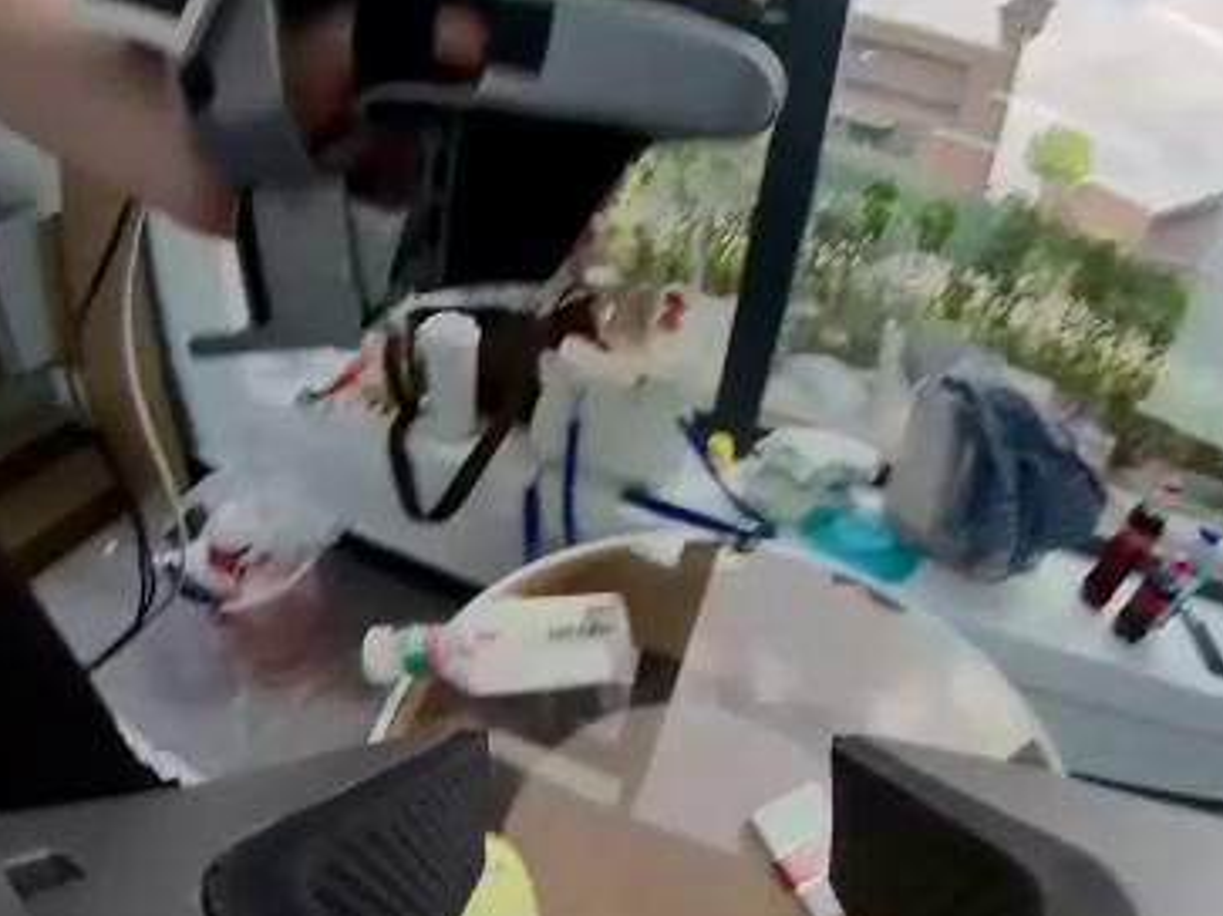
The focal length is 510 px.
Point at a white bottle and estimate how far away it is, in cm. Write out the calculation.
Pixel: (507, 644)
Opposite edges: (361, 654), (631, 641)
Size in the image = √((631 − 361)² + (654 − 641)²) = 270 px
Physical size ≈ 21.7 cm
Distance from the camera = focal length × physical size ÷ size in the image = 510 × 21.7 ÷ 270 = 41.0 cm
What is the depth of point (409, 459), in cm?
80.6
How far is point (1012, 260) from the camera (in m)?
0.627
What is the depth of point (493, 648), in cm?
38.3
